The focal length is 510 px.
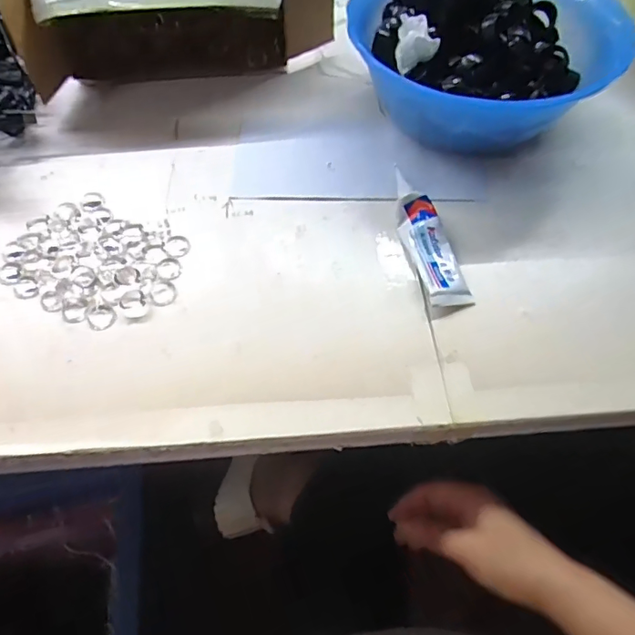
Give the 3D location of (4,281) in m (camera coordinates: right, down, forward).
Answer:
(-0.262, -0.030, 0.421)

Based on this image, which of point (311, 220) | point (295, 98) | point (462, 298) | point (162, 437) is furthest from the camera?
point (295, 98)

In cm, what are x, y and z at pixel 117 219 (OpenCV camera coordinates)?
(-18.0, -8.9, 45.5)

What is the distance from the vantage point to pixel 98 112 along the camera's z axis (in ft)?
1.772

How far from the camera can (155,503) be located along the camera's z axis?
22.21 inches

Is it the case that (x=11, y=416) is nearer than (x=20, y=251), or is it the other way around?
(x=11, y=416)

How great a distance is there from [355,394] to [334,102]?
1.043ft

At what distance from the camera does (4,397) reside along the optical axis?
1.230 feet

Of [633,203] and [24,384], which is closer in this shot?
[24,384]

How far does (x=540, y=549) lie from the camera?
36.7 centimetres

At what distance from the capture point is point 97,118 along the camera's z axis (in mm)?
532

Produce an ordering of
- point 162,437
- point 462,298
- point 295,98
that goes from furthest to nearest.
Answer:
1. point 295,98
2. point 462,298
3. point 162,437

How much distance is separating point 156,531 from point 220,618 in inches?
4.51

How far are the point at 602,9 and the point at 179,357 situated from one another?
0.477 meters

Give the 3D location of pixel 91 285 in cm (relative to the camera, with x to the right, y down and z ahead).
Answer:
(-18.5, -2.6, 41.6)

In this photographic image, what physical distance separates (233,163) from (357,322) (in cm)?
20.9

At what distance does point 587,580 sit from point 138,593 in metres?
0.418

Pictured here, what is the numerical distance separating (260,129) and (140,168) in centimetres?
12.5

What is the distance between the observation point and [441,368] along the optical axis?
0.382 metres

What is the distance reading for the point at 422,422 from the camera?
0.362 metres

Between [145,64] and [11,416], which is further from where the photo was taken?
[145,64]

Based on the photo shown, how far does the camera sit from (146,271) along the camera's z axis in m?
0.421

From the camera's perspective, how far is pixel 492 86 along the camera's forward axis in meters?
0.492
